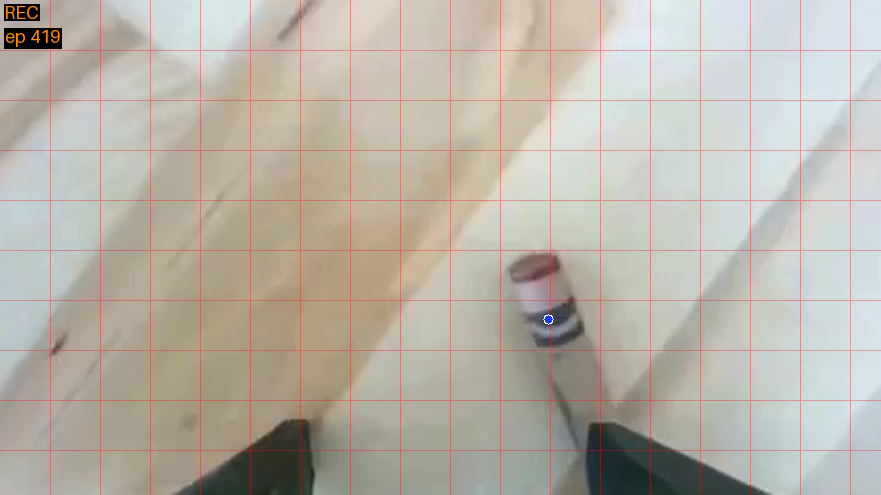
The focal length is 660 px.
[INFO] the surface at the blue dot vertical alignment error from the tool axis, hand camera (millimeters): 20 up
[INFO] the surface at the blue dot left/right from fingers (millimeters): 15 to the right
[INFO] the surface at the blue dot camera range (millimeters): 110
